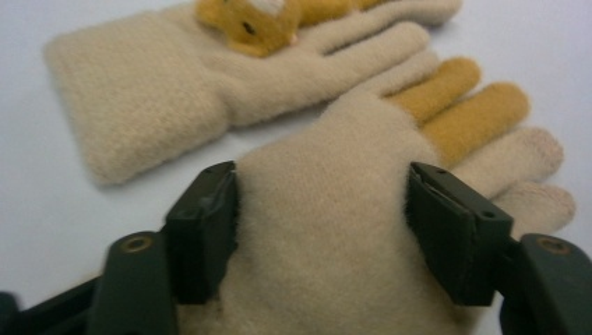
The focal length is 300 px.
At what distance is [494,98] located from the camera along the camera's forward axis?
122mm

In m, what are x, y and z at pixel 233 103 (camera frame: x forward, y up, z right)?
(0.113, 0.024, -0.023)

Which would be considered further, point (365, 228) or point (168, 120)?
point (168, 120)

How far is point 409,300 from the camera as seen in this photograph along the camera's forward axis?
0.078 m

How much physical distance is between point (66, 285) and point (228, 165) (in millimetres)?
66

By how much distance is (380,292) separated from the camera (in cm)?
7.7

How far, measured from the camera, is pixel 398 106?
101 mm

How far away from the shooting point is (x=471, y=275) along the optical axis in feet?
0.223

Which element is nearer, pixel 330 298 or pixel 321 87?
pixel 330 298

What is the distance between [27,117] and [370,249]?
0.147m

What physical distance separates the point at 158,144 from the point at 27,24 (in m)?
0.121

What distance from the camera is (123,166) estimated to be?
105 millimetres

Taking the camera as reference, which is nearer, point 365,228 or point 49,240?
point 365,228

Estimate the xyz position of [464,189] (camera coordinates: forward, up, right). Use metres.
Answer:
(0.077, -0.006, 0.043)

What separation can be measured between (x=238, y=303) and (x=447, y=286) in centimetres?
5.3

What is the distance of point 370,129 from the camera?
0.310 ft

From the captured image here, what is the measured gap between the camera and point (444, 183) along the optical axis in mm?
79

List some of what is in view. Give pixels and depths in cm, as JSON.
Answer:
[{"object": "fuzzy cream knitted glove", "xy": [328, 231], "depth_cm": 8.0}]
